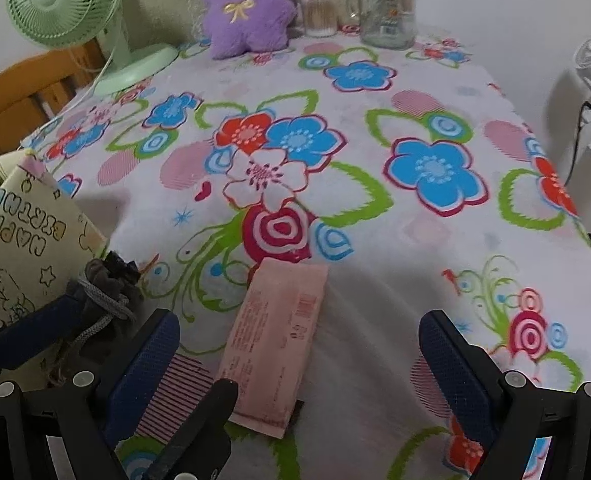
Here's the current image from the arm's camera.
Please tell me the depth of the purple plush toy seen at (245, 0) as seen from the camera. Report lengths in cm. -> 34.1 centimetres.
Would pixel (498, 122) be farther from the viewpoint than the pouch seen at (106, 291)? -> Yes.
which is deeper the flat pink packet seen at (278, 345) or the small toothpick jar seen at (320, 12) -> The small toothpick jar.
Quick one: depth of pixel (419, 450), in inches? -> 4.4 inches.
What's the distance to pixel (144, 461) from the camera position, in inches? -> 4.6 inches.
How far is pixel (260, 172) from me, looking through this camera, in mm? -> 228 millimetres.
